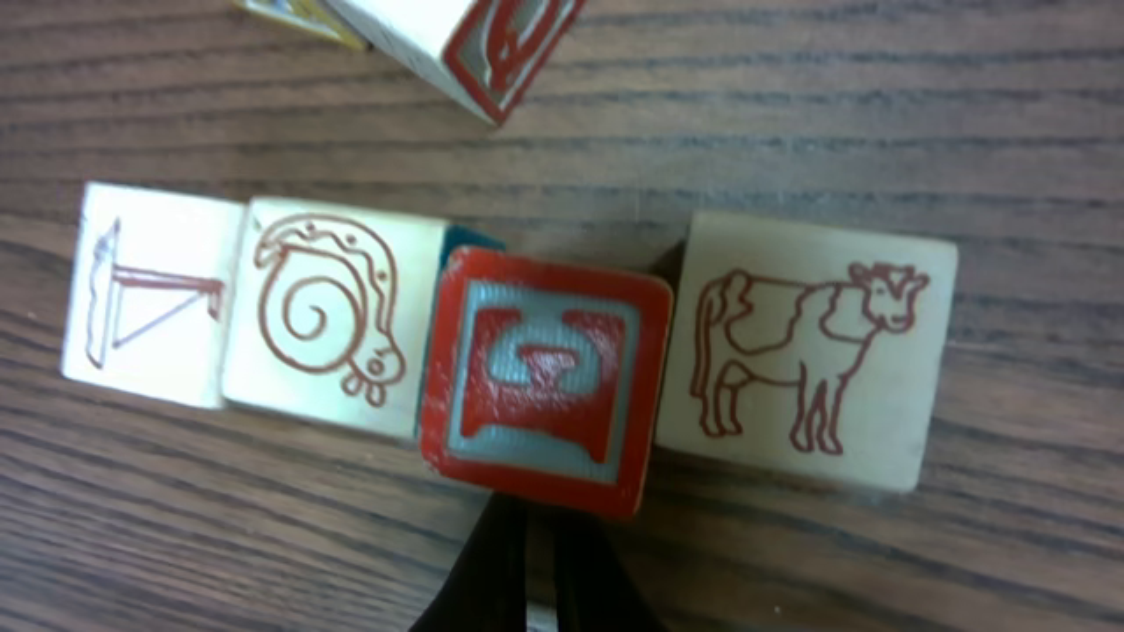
Taking the cow cube at pixel (814, 309) as reference, does the snail cube at pixel (338, 262) lie to the right or left of it in the picture? left
Does the cow cube at pixel (814, 309) have a width below 0.5 inches? no
